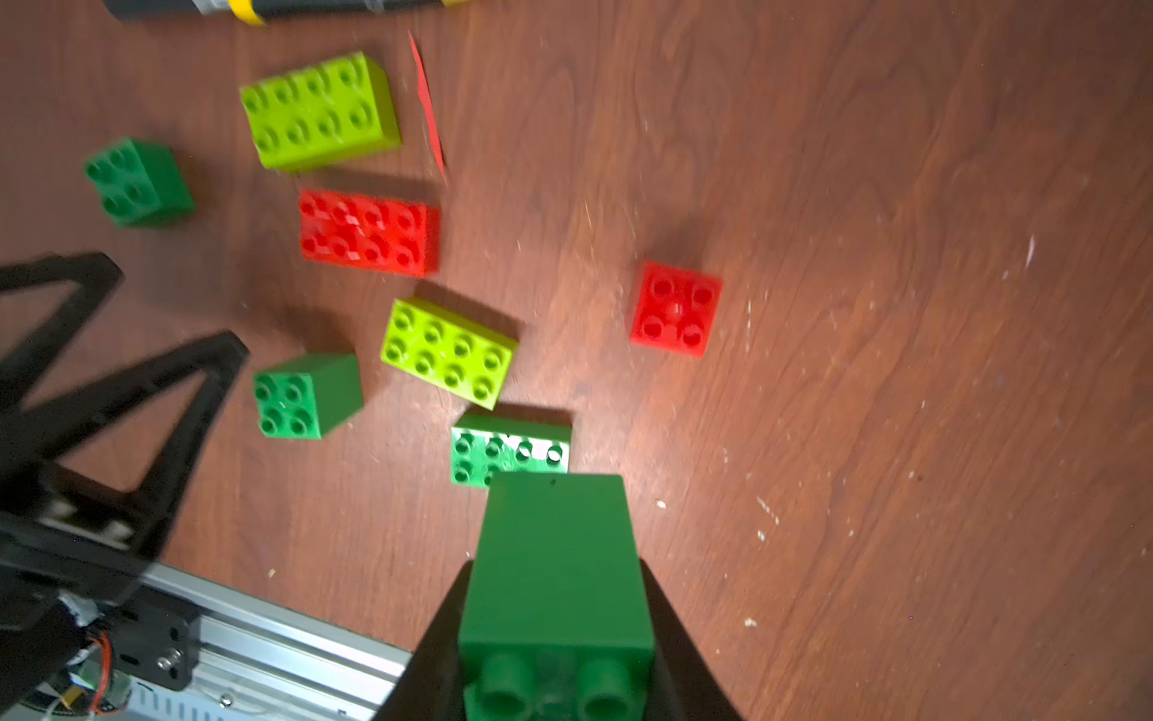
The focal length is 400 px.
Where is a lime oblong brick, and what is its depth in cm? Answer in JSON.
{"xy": [322, 116], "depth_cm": 17.9}
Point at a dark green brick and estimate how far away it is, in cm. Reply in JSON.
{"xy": [554, 639], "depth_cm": 6.4}
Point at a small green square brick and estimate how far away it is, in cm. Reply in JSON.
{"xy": [306, 392], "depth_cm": 19.4}
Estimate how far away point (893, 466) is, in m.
0.215
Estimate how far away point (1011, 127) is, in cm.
17.5
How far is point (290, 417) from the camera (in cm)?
19.4
